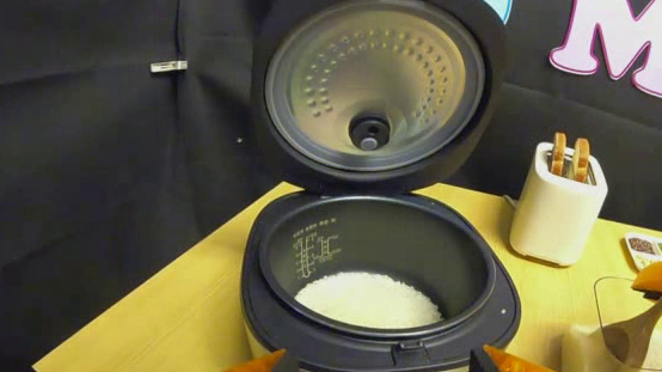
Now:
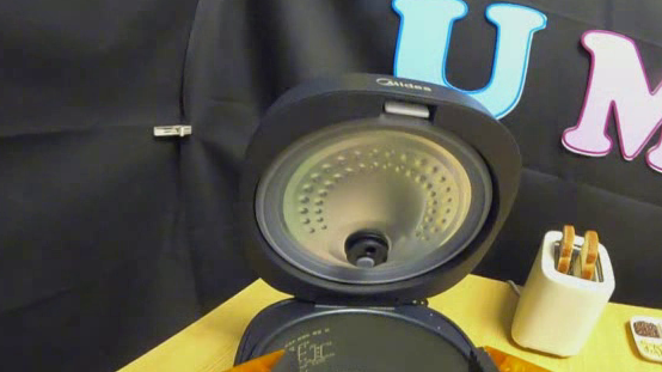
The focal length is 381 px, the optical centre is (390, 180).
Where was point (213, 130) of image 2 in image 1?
[208, 64]
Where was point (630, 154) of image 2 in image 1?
[616, 74]
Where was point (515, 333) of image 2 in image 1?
[513, 241]
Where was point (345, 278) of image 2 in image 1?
[350, 164]
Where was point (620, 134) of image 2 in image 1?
[606, 55]
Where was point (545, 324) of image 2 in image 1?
[542, 232]
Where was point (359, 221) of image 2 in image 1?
[361, 103]
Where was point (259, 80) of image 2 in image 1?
[253, 14]
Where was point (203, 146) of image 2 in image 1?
[199, 79]
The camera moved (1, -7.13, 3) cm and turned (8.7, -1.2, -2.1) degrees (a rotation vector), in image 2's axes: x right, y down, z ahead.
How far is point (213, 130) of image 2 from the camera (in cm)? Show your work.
Match in image 1: (208, 64)
Lens distortion: too large to triangulate
Depth by eye ≈ 88.0 cm
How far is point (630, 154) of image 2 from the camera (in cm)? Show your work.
Match in image 1: (616, 74)
Lens distortion: too large to triangulate
Depth by eye ≈ 71.1 cm
